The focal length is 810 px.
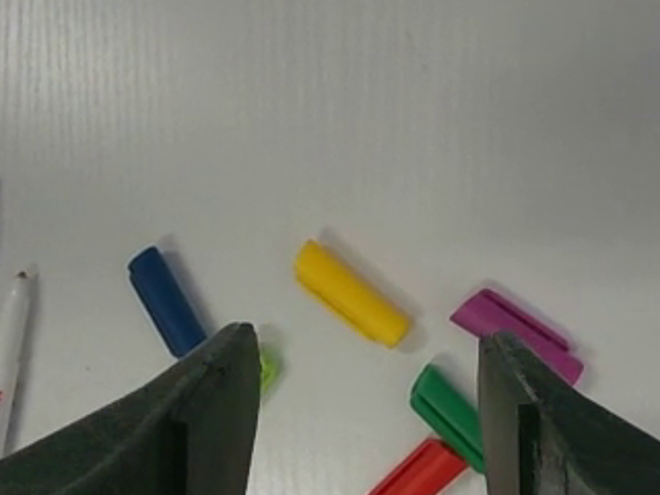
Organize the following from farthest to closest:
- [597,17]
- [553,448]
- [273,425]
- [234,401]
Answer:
[273,425]
[597,17]
[234,401]
[553,448]

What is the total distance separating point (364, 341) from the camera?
0.259 metres

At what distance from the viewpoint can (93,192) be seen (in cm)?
27.9

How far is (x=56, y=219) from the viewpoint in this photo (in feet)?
0.927

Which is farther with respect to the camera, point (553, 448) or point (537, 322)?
point (537, 322)

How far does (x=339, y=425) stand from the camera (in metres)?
0.262

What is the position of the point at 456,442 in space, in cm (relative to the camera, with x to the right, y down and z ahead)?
(3.9, 5.9, 24.5)

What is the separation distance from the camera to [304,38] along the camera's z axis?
0.262m

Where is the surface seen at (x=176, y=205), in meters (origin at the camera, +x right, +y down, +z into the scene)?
(-0.050, -0.014, 0.273)

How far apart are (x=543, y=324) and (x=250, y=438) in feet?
0.418

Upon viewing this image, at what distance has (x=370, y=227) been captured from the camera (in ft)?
0.847

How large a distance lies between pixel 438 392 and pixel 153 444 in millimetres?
163

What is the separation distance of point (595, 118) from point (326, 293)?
0.099 metres

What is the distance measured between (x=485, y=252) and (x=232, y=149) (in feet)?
0.291

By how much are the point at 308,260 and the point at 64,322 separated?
0.090 metres

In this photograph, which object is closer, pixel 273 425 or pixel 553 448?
pixel 553 448

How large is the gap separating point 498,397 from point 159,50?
19.7 cm

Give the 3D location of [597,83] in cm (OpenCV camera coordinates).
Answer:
(8.2, -5.0, 24.2)

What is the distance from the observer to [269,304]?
0.266 m

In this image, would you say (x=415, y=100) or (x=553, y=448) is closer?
(x=553, y=448)

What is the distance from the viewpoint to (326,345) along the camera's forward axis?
262 millimetres

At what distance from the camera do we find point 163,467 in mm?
95

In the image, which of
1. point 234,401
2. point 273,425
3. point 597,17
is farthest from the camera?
point 273,425
